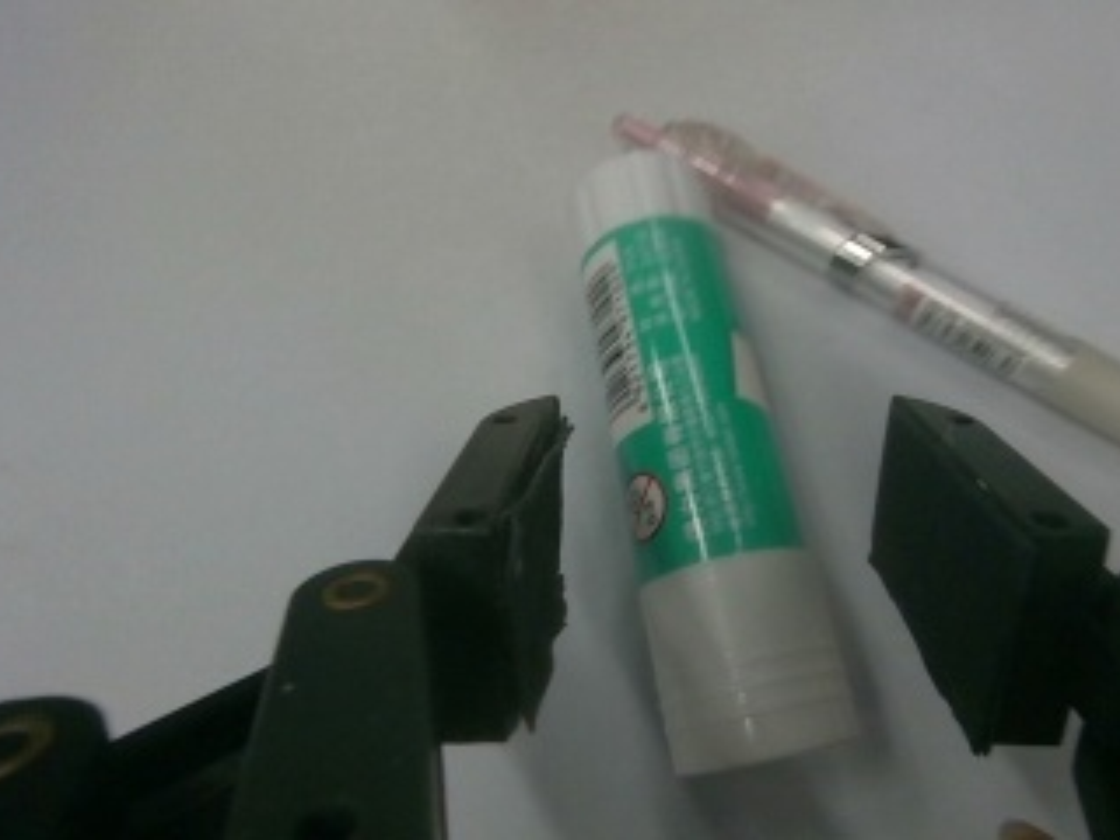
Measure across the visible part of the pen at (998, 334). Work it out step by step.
Real size: about 1.1 cm
Edges: (981, 365), (1014, 308)
Apparent size = sqrt((1014 - 981)^2 + (365 - 308)^2) = 66 px
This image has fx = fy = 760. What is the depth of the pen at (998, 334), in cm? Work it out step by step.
Depth = focal length * real size / apparent size = 760 * 1.1 / 66 = 12.7 cm
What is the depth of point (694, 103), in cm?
16.5
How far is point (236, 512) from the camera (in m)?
0.133
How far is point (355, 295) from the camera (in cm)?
14.9
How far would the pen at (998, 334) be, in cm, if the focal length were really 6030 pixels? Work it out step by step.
Depth = focal length * real size / apparent size = 6030 * 1.1 / 66 = 100.5 cm
